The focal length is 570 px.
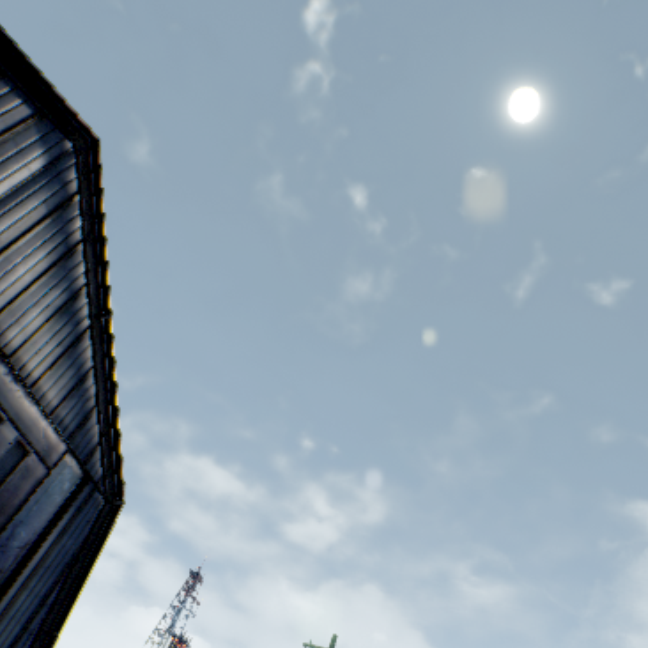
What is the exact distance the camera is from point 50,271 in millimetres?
18966

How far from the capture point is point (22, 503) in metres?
18.4

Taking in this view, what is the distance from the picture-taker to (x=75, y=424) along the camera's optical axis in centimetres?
2047

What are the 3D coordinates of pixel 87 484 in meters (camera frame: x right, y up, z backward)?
(-8.23, -6.00, -21.03)

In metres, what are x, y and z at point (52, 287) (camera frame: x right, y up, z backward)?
(-8.08, 0.80, -19.08)

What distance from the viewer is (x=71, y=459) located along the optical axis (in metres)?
20.4

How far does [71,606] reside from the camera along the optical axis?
20.5m

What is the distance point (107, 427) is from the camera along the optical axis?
22.0m

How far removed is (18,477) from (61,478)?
1983 mm

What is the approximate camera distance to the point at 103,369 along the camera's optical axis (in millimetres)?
21556

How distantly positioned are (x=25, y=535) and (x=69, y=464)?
2572mm

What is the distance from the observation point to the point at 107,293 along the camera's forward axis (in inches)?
824

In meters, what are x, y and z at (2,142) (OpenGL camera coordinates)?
(-8.21, 4.46, -17.15)

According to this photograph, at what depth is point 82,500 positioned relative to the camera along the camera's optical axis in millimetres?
21123
